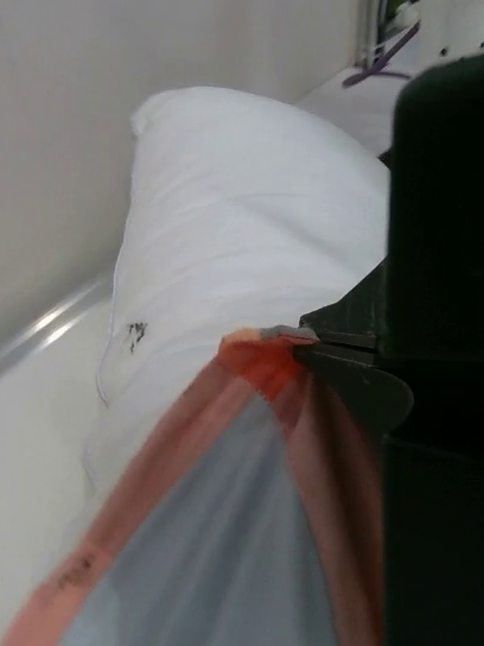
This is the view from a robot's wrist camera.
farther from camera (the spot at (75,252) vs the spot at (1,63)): the spot at (75,252)
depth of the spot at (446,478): 0.032 m
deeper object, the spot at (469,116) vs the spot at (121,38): the spot at (121,38)
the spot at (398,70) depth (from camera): 0.735 m
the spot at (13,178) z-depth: 0.503 m
